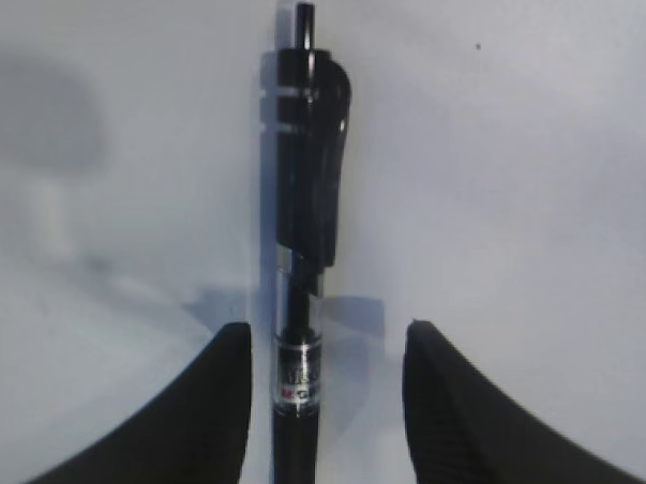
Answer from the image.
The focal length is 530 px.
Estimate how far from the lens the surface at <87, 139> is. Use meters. Approx. 0.115 meters
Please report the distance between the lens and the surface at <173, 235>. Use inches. Approx. 4.8 inches
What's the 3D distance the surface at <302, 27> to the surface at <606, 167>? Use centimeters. Approx. 7.9 centimeters
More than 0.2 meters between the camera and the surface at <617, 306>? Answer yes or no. No
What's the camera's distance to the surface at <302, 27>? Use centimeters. Approx. 10.6 centimeters
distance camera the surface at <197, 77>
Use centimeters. Approx. 11.3 centimeters
